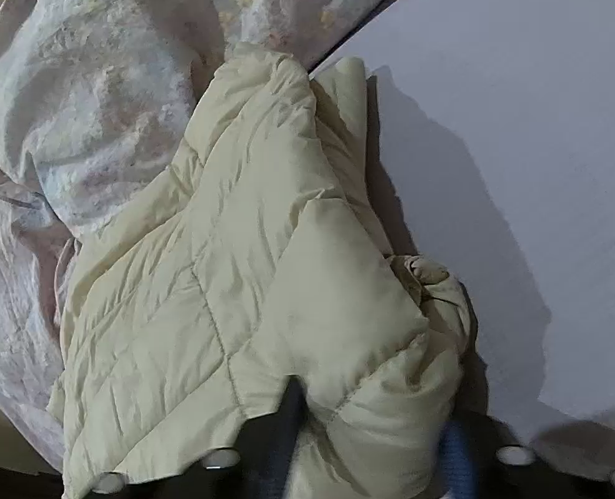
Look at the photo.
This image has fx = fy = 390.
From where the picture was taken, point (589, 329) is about 8.7 cm away.
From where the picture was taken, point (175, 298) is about 18.4 cm away.
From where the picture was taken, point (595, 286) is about 9.0 cm away.
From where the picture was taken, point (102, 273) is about 25.4 cm away.
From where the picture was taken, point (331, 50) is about 27.9 cm away.
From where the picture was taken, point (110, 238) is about 25.6 cm away.
